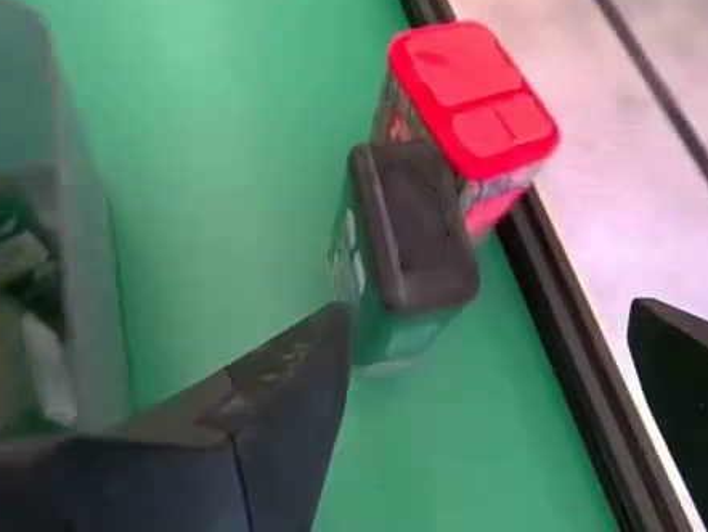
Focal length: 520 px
[INFO] required lateral move for the dark tin @ [403, 243]: left
[INFO] depth reading for the dark tin @ [403, 243]: 15.8 centimeters
